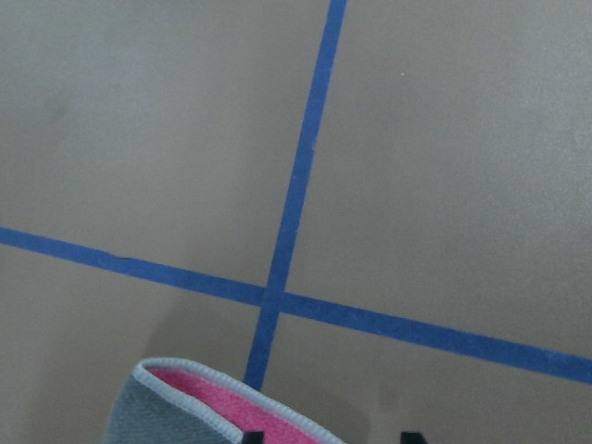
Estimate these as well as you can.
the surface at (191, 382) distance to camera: 190 millimeters
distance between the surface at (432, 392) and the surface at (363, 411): 31 millimeters
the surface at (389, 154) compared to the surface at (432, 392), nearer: the surface at (432, 392)
